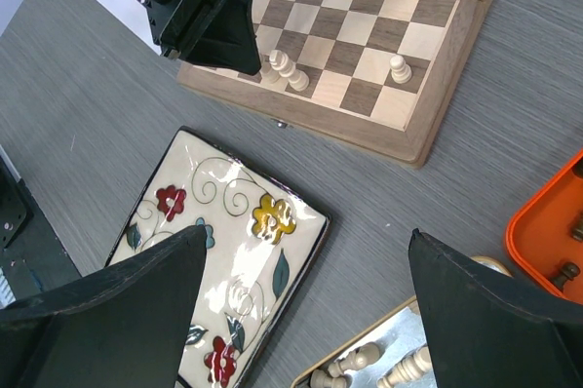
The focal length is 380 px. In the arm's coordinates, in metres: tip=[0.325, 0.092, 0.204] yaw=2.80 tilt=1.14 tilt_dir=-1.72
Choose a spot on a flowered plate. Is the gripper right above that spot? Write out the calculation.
Flowered plate: pixel (234, 250)
Going straight down, the gripper lands at: (395, 259)
Error right in the image ≈ -0.155 m
Error up in the image ≈ 0.011 m
Image right, in the arm's axes = (cos(yaw), sin(yaw)) = (cos(2.80), sin(2.80)) = (-0.942, 0.335)
Image up, in the arm's axes = (-sin(yaw), cos(yaw)) = (-0.335, -0.942)
Move = error right · image right + error up · image up = -0.155 · (-0.942, 0.335) + 0.011 · (-0.335, -0.942) = (0.142, -0.062) m
Goal = tip + move = (0.325, 0.092) + (0.142, -0.062) = (0.467, 0.030) m
Length of the move = √(0.142² + (-0.062)²) = 0.155 m
Lined up (within 0.02 m)? 0.155 ≥ 0.02, so no
